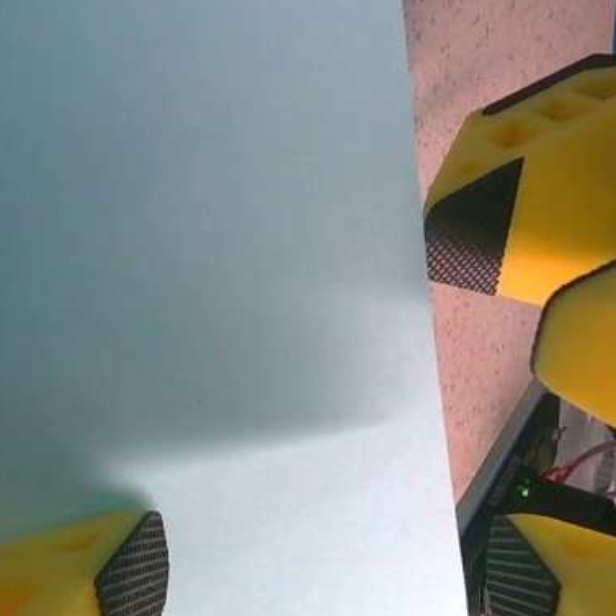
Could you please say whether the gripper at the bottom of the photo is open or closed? Open
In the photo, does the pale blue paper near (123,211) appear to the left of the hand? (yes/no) Yes.
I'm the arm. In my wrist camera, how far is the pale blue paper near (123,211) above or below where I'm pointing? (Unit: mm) 49 mm up.
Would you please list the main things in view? Gripper fingers, a large pale sheet or panel, a speckled surface, yellow and black parts, wires and electronics
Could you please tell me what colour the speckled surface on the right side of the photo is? Pinkish with darker specks
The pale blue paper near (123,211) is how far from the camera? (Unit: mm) ~75 mm.
